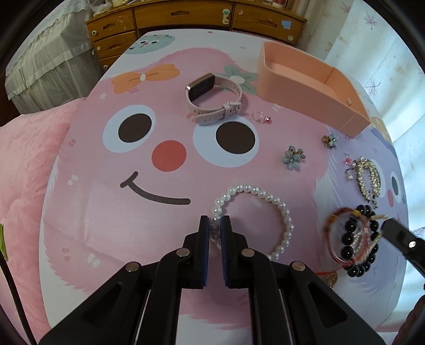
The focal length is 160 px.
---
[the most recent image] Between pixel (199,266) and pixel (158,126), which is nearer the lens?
pixel (199,266)
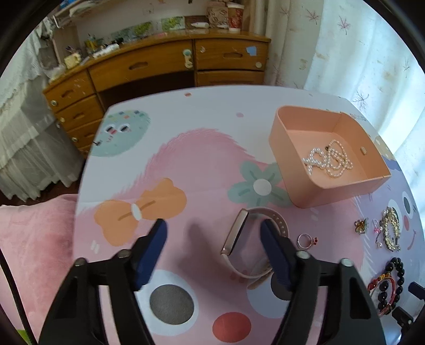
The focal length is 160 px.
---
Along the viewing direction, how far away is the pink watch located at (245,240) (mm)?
145 mm
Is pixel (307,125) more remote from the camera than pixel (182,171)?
yes
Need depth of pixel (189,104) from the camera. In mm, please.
262 mm
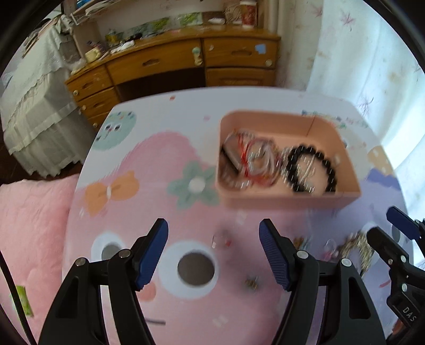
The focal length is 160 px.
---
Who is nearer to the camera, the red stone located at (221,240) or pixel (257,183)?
the red stone located at (221,240)
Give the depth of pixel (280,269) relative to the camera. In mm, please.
73 mm
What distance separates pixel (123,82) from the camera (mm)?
665 mm
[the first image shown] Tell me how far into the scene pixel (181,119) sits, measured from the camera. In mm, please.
169 mm
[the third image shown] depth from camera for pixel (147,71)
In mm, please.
624 mm
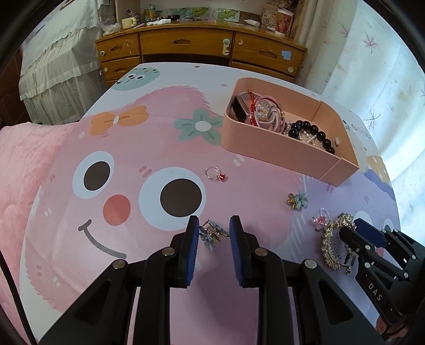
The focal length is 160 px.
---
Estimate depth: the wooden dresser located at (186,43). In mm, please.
583 mm
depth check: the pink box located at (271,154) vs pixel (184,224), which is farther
the pink box located at (271,154)
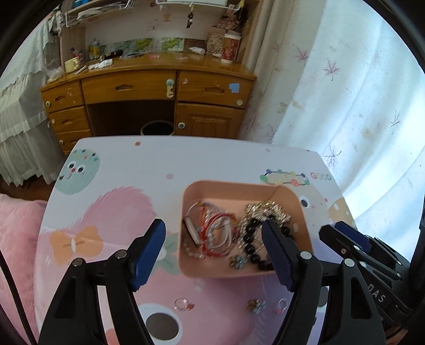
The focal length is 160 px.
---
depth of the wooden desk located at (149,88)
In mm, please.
605 mm
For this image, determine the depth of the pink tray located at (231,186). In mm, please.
235 mm
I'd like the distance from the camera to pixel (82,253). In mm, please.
163 mm
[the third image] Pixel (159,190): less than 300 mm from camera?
yes
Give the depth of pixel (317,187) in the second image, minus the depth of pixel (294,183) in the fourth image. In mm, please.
-53 mm
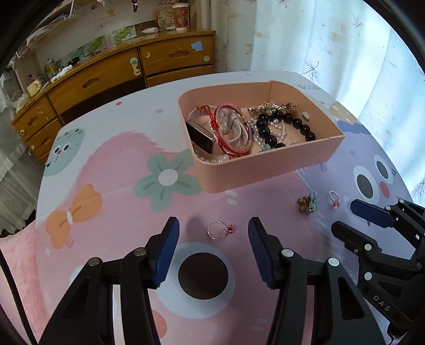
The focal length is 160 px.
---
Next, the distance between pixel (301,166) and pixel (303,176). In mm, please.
12 mm
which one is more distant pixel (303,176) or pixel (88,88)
pixel (88,88)
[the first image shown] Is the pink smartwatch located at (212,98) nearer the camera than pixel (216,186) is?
no
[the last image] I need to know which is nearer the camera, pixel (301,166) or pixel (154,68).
pixel (301,166)
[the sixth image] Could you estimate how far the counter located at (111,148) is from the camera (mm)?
196 mm
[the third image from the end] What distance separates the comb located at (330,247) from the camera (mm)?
134 mm
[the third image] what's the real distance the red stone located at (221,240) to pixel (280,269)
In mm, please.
107 mm
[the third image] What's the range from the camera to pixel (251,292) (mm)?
142 mm
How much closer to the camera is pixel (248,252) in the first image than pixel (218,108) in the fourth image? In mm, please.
159 mm
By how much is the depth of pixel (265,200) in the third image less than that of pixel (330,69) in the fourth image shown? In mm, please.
179 mm
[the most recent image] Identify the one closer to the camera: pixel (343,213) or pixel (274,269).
pixel (274,269)
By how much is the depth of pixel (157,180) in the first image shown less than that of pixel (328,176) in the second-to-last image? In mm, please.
219 mm
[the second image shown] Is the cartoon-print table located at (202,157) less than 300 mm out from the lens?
yes
